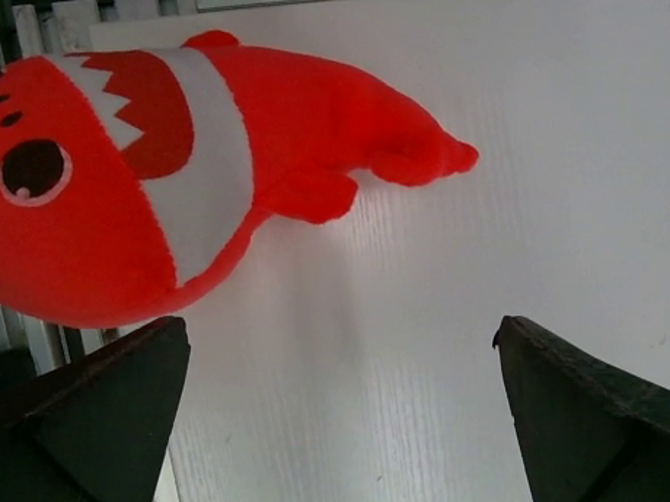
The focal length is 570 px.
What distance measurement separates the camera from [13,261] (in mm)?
193

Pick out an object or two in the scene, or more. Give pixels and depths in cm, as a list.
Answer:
- red-orange fish (144, 178): 19.7 cm
- desk (624, 128): 31.3 cm

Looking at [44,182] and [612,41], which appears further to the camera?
[612,41]

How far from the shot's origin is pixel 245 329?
0.983 ft

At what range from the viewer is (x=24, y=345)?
0.947 feet

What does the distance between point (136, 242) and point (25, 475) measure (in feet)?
0.398

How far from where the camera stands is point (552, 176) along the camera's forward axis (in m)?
0.311

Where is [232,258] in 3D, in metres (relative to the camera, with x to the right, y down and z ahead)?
(-0.040, 0.003, 0.227)

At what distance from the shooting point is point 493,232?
12.18 inches

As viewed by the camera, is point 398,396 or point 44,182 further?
point 398,396

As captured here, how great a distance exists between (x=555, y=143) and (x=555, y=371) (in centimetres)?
23.3

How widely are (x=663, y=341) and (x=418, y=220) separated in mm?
167

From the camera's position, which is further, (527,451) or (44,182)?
(44,182)

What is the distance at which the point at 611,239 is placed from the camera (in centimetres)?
31.7

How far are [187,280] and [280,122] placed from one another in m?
0.073

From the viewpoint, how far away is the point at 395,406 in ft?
1.021

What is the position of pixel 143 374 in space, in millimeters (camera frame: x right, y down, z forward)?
(-41, 27, 124)

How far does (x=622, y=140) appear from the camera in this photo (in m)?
0.313
